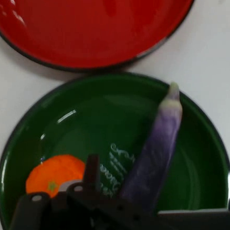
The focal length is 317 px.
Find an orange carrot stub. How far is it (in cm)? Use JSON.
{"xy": [53, 175], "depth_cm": 28.4}
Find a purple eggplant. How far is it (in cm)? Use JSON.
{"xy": [156, 147], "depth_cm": 29.5}
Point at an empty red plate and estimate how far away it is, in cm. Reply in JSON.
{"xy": [85, 29], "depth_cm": 35.7}
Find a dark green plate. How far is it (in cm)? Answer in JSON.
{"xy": [80, 116], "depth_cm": 33.9}
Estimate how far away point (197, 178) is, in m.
0.321
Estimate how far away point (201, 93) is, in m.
0.343
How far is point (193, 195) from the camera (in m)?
0.319
